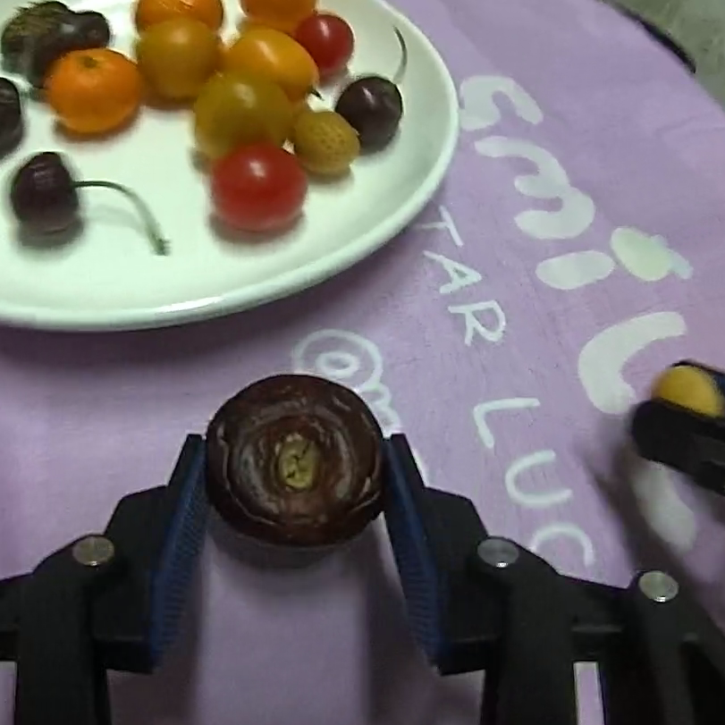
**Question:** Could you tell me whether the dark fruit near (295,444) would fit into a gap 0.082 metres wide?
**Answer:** yep

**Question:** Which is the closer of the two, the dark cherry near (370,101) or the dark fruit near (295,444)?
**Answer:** dark fruit

